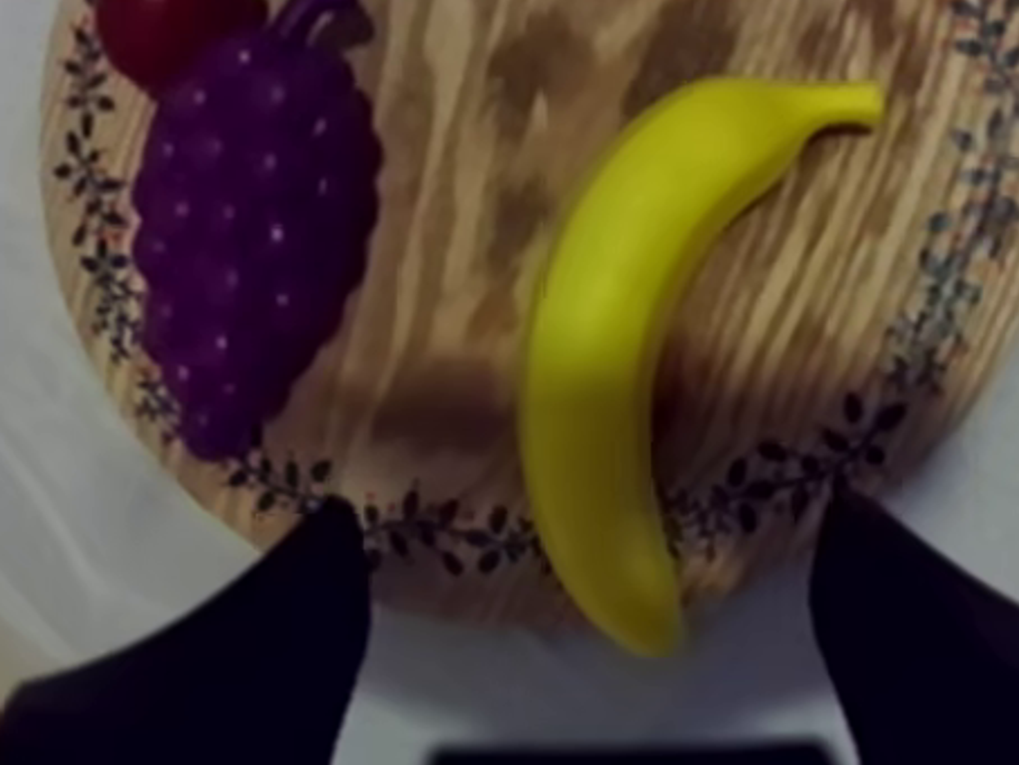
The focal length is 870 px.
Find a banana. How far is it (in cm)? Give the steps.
Pixel: (701, 153)
Edge pixels: (563, 585), (755, 82)
Apparent span = sqrt((755 - 563)^2 + (585 - 82)^2) = 538 px
True span: about 14.0 cm
Distance from the camera = focal length * true span / apparent span = 870 * 14.0 / 538 = 22.6 cm
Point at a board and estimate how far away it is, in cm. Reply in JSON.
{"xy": [854, 306], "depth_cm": 22.6}
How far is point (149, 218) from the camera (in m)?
0.212
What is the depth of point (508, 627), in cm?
24.5
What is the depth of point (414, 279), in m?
0.256
